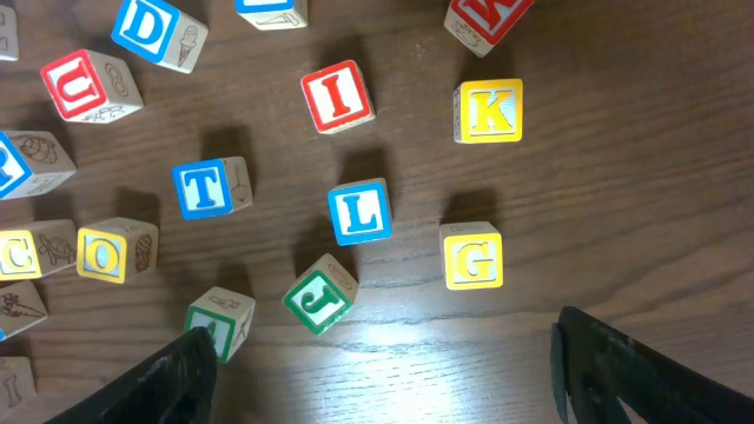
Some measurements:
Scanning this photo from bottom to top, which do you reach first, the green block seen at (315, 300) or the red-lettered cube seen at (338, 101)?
The green block
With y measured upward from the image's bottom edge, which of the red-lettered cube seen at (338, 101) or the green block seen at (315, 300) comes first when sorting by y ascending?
The green block
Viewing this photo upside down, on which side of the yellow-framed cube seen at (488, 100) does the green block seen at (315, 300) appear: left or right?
Right
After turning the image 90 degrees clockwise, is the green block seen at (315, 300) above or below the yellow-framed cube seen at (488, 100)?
Above
